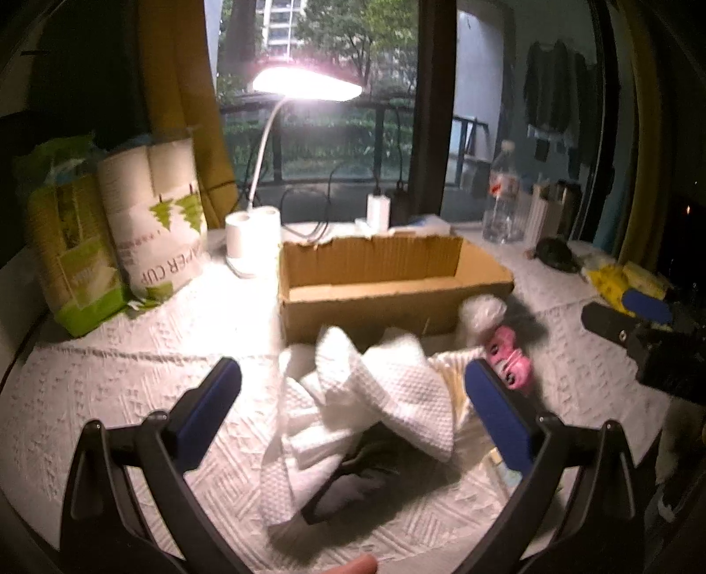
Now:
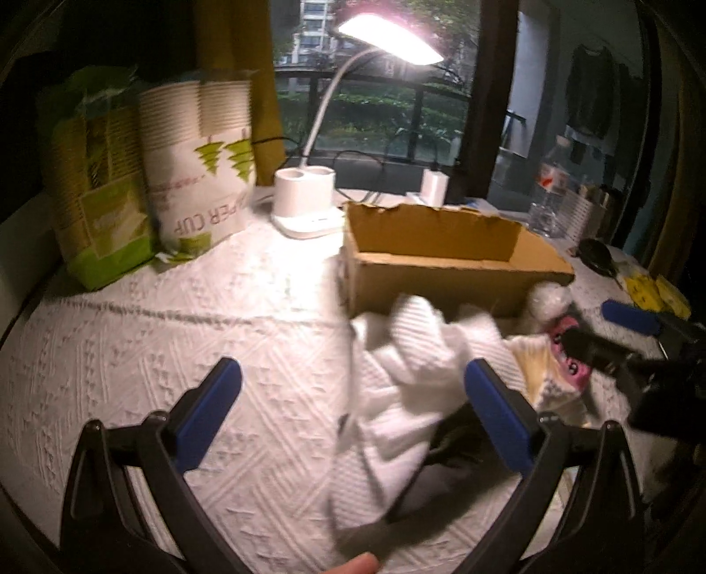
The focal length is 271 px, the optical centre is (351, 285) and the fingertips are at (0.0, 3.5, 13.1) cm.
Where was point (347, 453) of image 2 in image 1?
[275, 464]
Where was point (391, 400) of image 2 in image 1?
[312, 419]
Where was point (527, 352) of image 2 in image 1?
[454, 367]
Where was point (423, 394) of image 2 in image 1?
[339, 414]
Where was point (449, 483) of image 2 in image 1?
[362, 491]
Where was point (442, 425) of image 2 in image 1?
[356, 441]
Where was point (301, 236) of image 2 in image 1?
[250, 275]
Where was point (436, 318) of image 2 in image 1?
[347, 346]
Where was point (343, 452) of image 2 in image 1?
[270, 463]
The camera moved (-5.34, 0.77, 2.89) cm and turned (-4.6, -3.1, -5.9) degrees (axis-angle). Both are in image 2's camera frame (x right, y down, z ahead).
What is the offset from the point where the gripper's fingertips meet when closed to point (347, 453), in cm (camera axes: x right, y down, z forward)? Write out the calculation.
In image 1: (275, 464)
Lens distortion: too large to triangulate
Depth ≈ 13.3 cm
Right of the camera ≈ -0.2 cm
Down from the camera ≈ 9.6 cm
Offset = (right, down, depth) − fingertips = (-0.2, 9.6, 13.3) − (0.0, 3.5, 13.1) = (-0.2, 6.1, 0.2) cm
Between the fingers? no
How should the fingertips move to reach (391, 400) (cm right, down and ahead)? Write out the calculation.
In image 1: (312, 419)
Lens distortion: too large to triangulate
Depth ≈ 15.6 cm
Right of the camera ≈ 2.5 cm
Down from the camera ≈ 7.1 cm
Offset = (right, down, depth) − fingertips = (2.5, 7.1, 15.6) − (0.0, 3.5, 13.1) = (2.5, 3.6, 2.5) cm
Between the fingers? no
